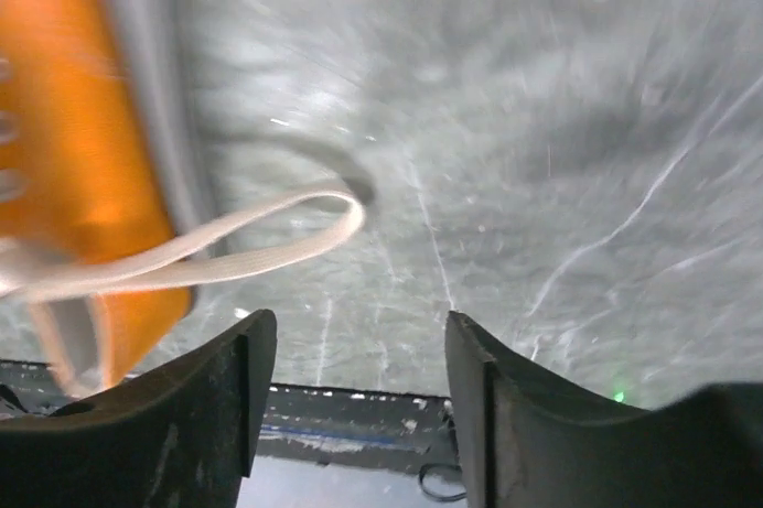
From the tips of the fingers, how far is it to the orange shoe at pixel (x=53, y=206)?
10.3 centimeters
